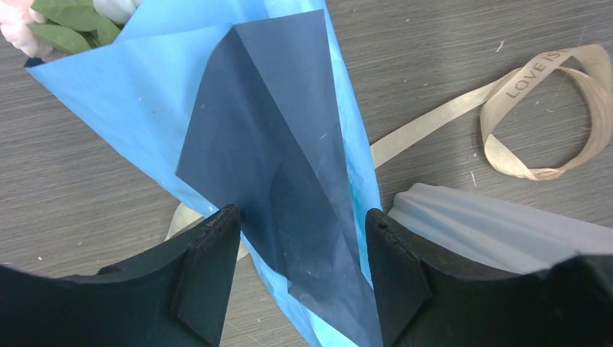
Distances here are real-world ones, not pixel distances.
Query: Compute the norm of the vector from point <100, 33> to point <462, 44>.
Result: 31.6 cm
Query: Can you see whether point <462, 44> or point <289, 172> is farther from the camera?
Result: point <462, 44>
Query: What distance is point <592, 27> from the camera at?
Result: 32.4 cm
Query: Which of these two is further from the camera: point <469, 329>, point <236, 108>?
Result: point <236, 108>
Query: Nearer to camera: point <100, 33>, or point <207, 181>?
Result: point <207, 181>
